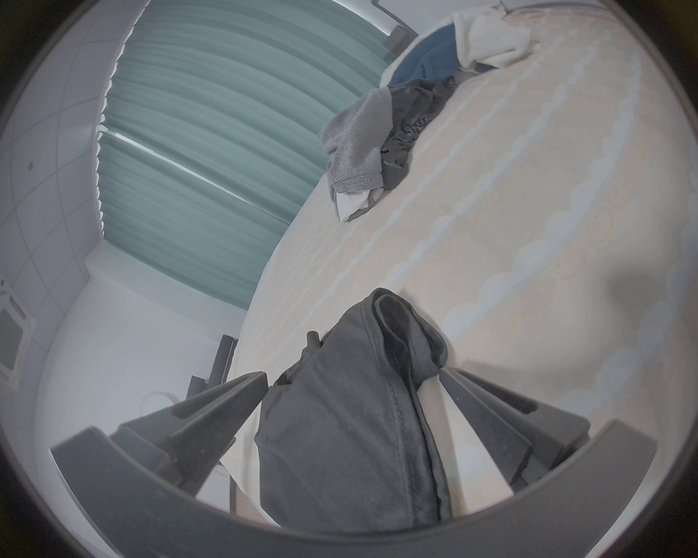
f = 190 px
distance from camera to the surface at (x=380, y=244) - 9 inches
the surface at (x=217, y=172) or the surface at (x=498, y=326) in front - The surface at (x=498, y=326)
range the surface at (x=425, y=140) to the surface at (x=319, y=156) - 52 inches
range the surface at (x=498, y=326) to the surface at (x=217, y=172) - 75 inches
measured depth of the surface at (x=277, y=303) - 22 inches
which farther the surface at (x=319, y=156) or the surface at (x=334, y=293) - The surface at (x=319, y=156)
